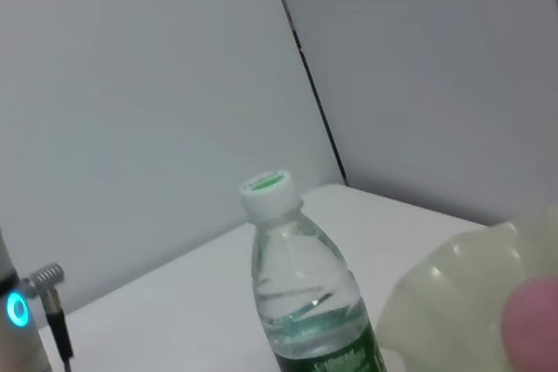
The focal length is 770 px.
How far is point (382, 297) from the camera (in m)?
0.62
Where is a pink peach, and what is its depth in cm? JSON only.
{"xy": [547, 333], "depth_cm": 44.2}
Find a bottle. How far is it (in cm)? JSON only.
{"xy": [317, 338], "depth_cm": 42.5}
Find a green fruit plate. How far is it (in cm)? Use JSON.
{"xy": [453, 312], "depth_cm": 51.0}
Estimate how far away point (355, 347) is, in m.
0.43
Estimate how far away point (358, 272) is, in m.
0.67
